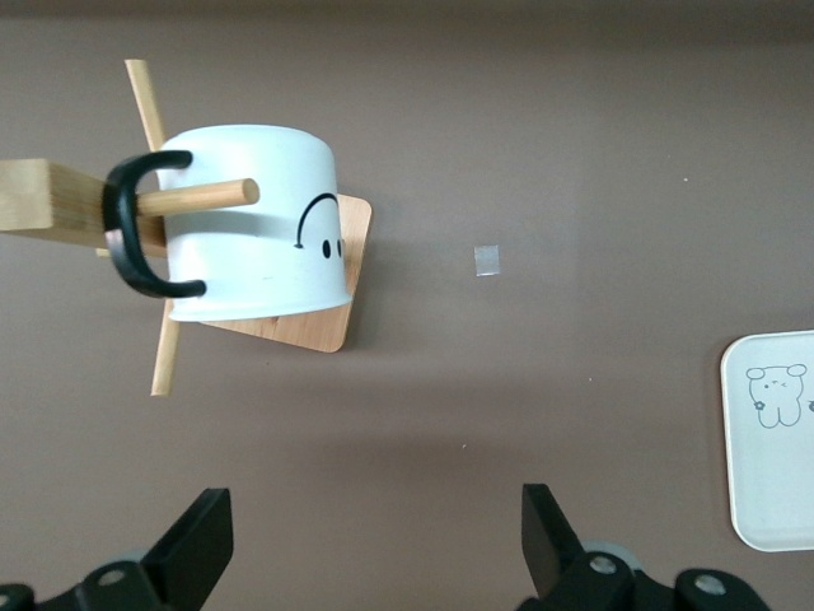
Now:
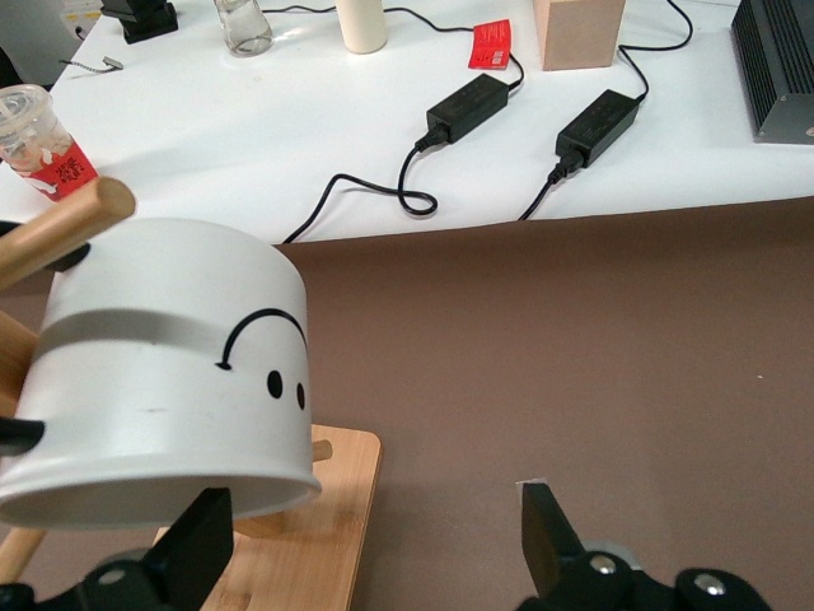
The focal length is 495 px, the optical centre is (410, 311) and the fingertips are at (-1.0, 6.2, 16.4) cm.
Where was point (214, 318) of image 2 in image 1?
[288, 214]
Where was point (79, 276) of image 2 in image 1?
[190, 179]
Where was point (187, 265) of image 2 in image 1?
[264, 174]
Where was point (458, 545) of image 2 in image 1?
[427, 288]
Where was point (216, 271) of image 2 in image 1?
[283, 176]
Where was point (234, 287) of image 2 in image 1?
[296, 186]
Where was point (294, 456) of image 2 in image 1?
[339, 288]
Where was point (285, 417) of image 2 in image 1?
[333, 268]
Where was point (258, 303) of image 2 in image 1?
[311, 194]
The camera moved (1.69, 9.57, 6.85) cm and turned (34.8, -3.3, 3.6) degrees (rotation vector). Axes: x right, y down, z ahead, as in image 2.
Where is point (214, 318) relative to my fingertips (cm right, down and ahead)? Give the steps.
In image 1: (288, 214)
Lens distortion: small
With the camera's turn undone = (288, 214) rotated by (-34.8, 3.3, -3.6) degrees = (315, 535)
Disparity in y = 535 - 318 = 217 px
Pixels from centre = 535 - 311 = 224 px
Depth = (focal length * move down - pixels from centre * move ahead) / disparity = (495 * 9.57 - 224 * 6.85) / 217 = (4737.15 - 1534.4) / 217 = 3202.75 / 217 = 14.8 cm
Right of the camera = (x - centre x) * depth / focal length = (214 - 410) * 14.8 / 495 = -5.9 cm
Down from the camera = (y - centre y) * depth / focal length = (318 - 311) * 14.8 / 495 = 0.2 cm
From the fingertips = (right, down, depth) - fingertips = (-5.9, 0.2, 14.8) - (-1.0, 6.2, 16.4) = (-4.9, -6.0, -1.6) cm
Between the fingers? no
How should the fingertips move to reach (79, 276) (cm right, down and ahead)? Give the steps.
In image 1: (190, 179)
Lens distortion: small
With the camera's turn undone = (190, 179) rotated by (-34.8, 3.3, -3.6) degrees = (219, 503)
Disparity in y = 503 - 276 = 227 px
Pixels from centre = 503 - 311 = 192 px
Depth = (focal length * move down - pixels from centre * move ahead) / disparity = (495 * 9.57 - 192 * 6.85) / 227 = (4737.15 - 1315.2) / 227 = 3421.95 / 227 = 15.1 cm
Right of the camera = (x - centre x) * depth / focal length = (79 - 410) * 15.1 / 495 = -10.1 cm
Down from the camera = (y - centre y) * depth / focal length = (276 - 311) * 15.1 / 495 = -1.1 cm
From the fingertips = (right, down, depth) - fingertips = (-10.1, -1.1, 15.1) - (-1.0, 6.2, 16.4) = (-9.1, -7.3, -1.3) cm
Between the fingers? no
